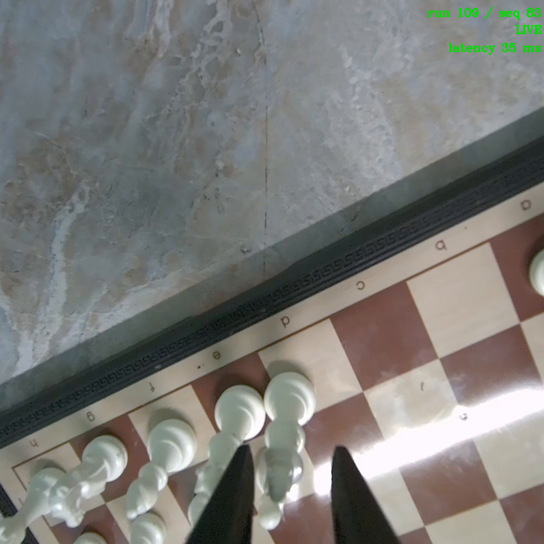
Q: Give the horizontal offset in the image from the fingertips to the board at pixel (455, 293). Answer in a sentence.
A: Lining my fingers up with the board at pixel (455, 293) takes a sideways move of 61 millimetres right.
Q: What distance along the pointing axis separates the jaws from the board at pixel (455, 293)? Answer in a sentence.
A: Counting only the direction the gripper points, the board at pixel (455, 293) is ahead of the jaw tips by 44 millimetres.
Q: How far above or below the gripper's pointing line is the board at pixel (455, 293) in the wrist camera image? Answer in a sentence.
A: In the wrist camera image, the vertical offset of the board at pixel (455, 293) from the gripper's pointing line is 25 millimetres up.
